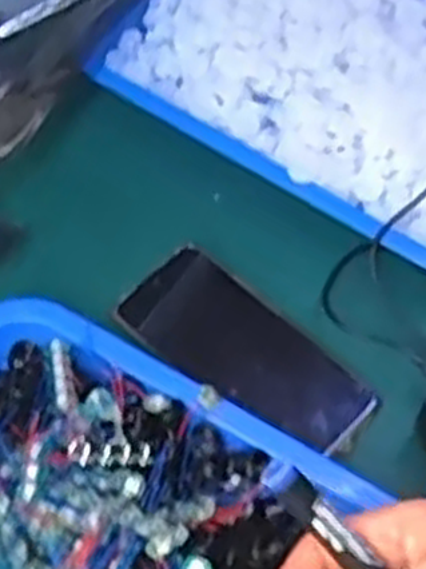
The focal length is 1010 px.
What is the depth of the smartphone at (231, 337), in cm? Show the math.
Edges: (142, 280), (348, 445)
Actual span across the line of sight ≈ 16.6 cm
Apparent span = √((348 - 142)² + (445 - 280)²) = 264 px
Depth = focal length · actual span / apparent span = 1010 · 16.6 / 264 = 63.5 cm
